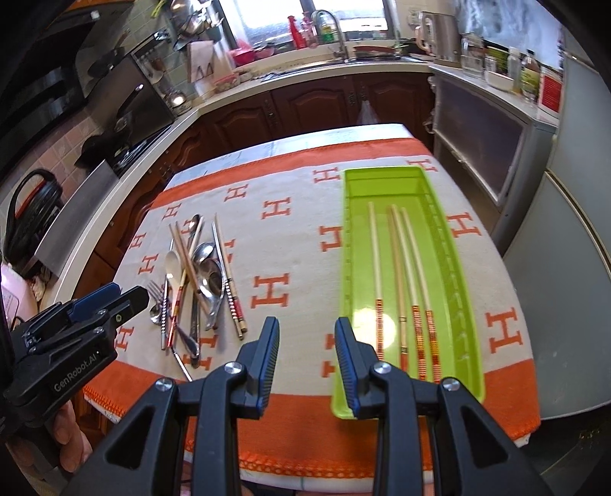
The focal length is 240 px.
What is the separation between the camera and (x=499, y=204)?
0.513 m

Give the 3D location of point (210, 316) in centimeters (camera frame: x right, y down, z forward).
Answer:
(-11.7, 6.6, 26.5)

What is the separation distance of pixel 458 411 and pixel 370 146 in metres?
0.469

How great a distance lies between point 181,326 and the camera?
269 mm

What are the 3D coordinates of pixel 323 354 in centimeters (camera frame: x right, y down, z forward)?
(1.7, 8.8, 21.3)

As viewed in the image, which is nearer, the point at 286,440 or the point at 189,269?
the point at 286,440

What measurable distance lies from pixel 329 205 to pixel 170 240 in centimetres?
29.7

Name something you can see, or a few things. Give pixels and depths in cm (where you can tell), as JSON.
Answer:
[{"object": "grey cupboard", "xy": [573, 229]}, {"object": "green tray", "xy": [455, 267], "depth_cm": 19.3}]

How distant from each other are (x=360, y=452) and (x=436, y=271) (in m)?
0.200

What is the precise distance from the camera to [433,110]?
786mm

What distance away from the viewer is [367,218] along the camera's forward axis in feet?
0.983

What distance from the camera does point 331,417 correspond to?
0.572 feet

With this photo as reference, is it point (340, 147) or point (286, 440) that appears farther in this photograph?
point (340, 147)

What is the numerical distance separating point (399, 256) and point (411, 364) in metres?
0.122

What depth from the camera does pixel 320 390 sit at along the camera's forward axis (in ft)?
0.630

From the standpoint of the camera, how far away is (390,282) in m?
0.238

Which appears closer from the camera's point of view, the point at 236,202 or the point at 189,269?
the point at 189,269

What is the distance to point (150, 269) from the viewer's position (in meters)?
0.355
